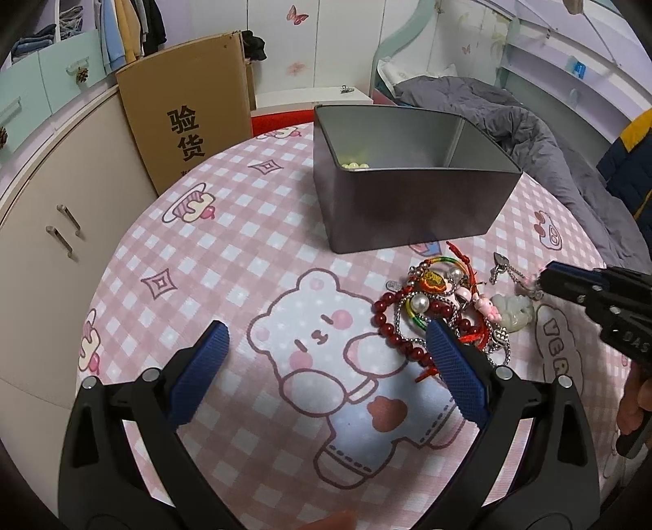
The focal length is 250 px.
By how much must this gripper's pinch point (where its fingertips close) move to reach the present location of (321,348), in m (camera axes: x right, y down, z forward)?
(-0.003, 0.018, 0.000)

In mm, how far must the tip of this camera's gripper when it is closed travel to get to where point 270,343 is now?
35

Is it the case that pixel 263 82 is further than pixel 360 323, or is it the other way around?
pixel 263 82

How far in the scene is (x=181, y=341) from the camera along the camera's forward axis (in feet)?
0.41

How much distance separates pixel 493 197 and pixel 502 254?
56mm

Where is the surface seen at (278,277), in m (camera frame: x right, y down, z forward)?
(-0.031, 0.016, 0.157)

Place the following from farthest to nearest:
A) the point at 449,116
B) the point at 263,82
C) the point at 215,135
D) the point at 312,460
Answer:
the point at 263,82, the point at 215,135, the point at 449,116, the point at 312,460

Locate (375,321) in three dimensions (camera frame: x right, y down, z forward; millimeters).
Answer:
(28, 40, 140)

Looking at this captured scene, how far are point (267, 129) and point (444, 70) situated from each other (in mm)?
1317

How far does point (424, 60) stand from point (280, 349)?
6.069ft

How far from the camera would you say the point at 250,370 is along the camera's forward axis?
0.12m

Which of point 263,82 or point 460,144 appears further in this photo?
point 263,82

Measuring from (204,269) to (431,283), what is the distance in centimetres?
14.6

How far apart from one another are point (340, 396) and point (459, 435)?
74mm

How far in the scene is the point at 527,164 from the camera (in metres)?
0.68

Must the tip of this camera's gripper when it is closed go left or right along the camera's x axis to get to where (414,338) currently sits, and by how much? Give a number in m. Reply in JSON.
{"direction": "right", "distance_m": 0.051}

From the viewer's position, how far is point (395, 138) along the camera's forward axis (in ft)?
0.67

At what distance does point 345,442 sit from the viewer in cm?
9.9

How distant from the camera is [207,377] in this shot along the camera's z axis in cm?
8.6

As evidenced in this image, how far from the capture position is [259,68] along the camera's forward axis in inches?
44.35

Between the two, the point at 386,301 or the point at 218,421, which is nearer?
the point at 218,421

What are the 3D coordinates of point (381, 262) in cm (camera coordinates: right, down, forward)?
(3.6, 0.7, 16.7)

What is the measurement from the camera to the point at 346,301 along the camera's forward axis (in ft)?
0.49

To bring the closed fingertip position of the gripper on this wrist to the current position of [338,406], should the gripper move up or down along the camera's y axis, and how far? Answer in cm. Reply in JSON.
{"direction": "down", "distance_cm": 4.4}

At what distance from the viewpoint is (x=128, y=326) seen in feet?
0.41

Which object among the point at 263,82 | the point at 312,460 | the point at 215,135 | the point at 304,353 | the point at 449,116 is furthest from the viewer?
the point at 263,82

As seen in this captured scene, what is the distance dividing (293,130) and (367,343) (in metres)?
0.25
